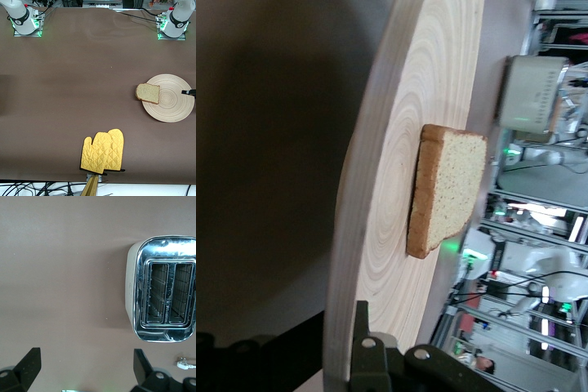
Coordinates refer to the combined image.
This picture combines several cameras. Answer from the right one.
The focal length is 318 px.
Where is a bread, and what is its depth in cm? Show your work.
Position in the image: (453, 188)
Edge pixels: (438, 246), (455, 130)
Size in the image = √((455 - 438)² + (246 - 130)²) = 117 px
Physical size ≈ 9.6 cm
Depth = focal length · physical size / size in the image = 318 · 9.6 / 117 = 26.1 cm
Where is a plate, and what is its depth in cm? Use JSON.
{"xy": [424, 120], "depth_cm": 22.0}
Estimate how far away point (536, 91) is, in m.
1.015
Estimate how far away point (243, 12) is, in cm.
12.9
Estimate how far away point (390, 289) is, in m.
0.227
